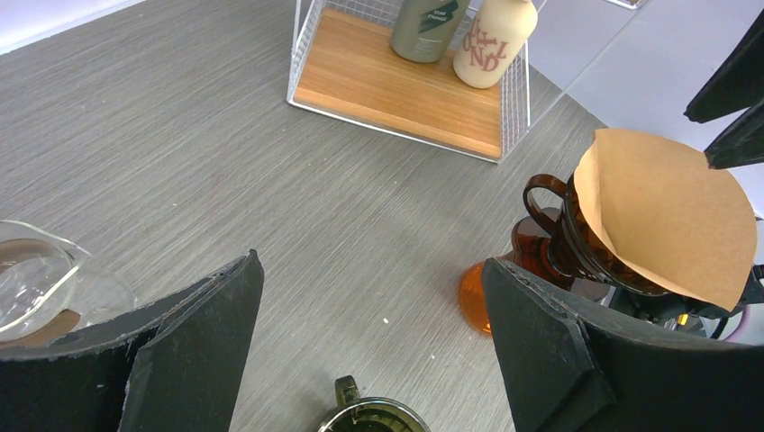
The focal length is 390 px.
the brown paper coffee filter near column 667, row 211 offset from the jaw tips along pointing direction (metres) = 0.090
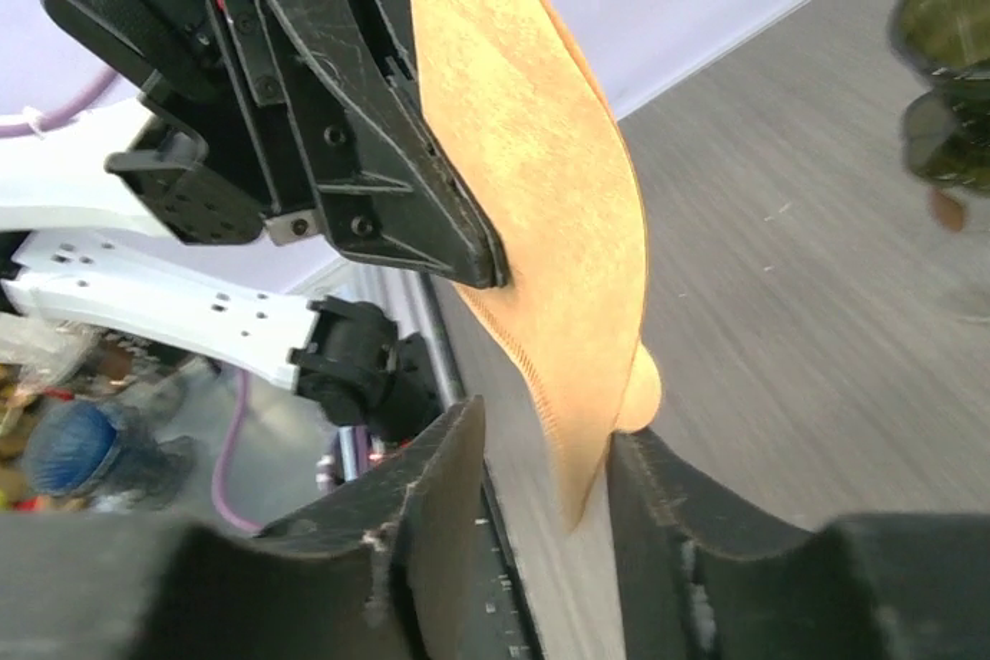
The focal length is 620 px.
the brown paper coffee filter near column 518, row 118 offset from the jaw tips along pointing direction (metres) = 0.041
